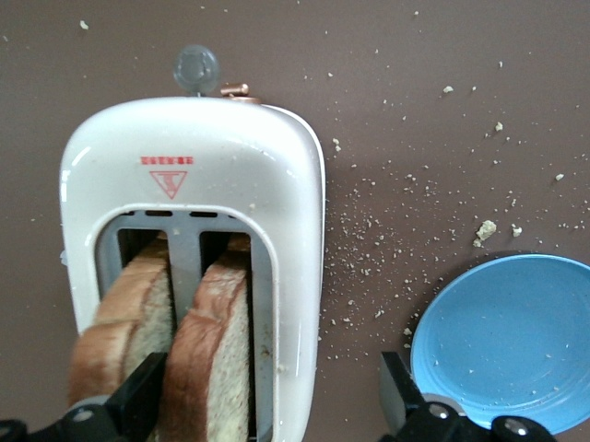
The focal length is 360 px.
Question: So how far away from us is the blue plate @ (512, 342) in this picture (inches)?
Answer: 13.6

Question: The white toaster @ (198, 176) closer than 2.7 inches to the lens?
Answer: no

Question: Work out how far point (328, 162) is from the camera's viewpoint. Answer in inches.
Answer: 12.4

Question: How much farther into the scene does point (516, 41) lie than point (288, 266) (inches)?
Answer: 4.4

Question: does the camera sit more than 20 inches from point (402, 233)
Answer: no

